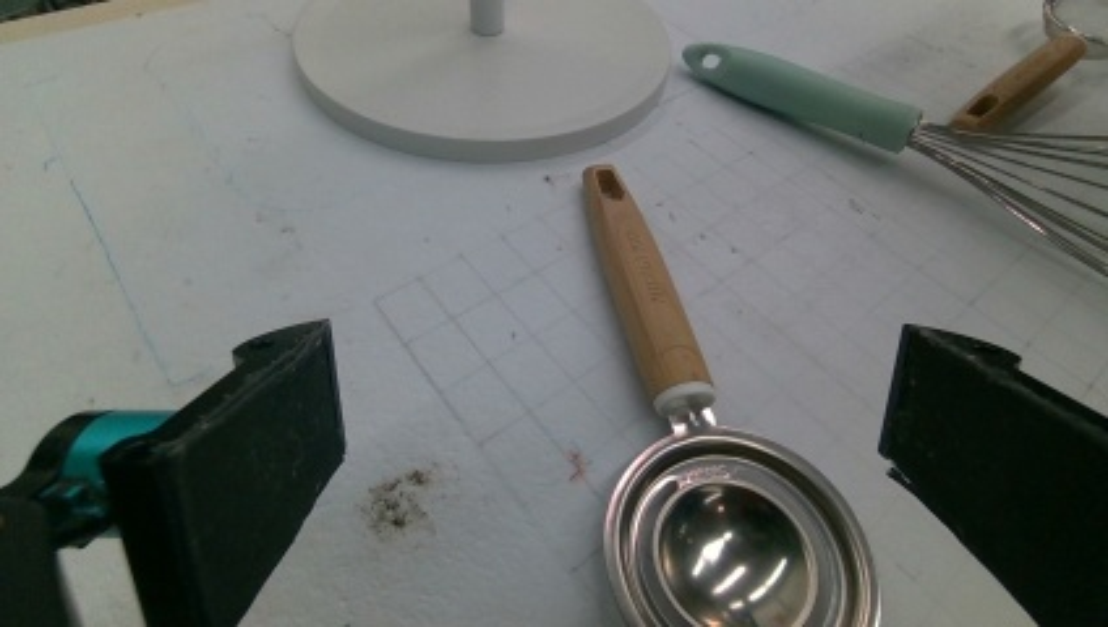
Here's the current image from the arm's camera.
Q: Any idea how wide the wooden handle at x=670, y=364 is? Measure in meters.
A: 0.022 meters.
Q: How long is the mint-green handle at x=751, y=74 at its longest point? Measure in meters.
A: 0.125 meters.
Q: For this image, determine the depth of the wooden handle at x=670, y=364. Measure in meters.
A: 0.184 meters.
Q: Depth of the scoop at x=735, y=549 from the viewer? Measure in meters.
A: 0.159 meters.
Q: Taking depth into account, what's the distance between the wooden handle at x=670, y=364 and the mint-green handle at x=751, y=74? Measure in meters.
A: 0.195 meters.
